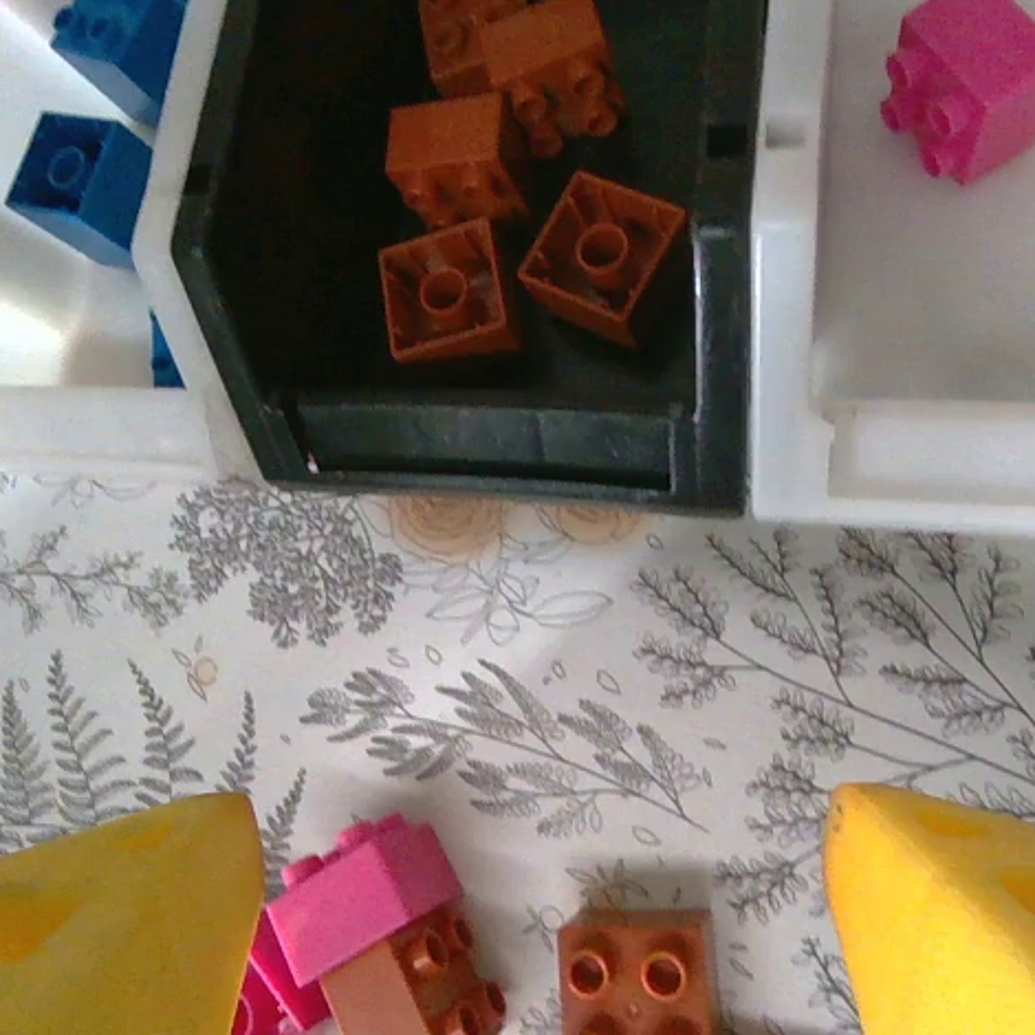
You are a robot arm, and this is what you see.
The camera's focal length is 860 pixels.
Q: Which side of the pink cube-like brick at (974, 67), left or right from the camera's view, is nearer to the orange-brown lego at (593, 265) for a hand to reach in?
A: left
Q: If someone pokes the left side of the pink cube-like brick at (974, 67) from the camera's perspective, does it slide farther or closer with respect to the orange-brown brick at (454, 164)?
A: farther
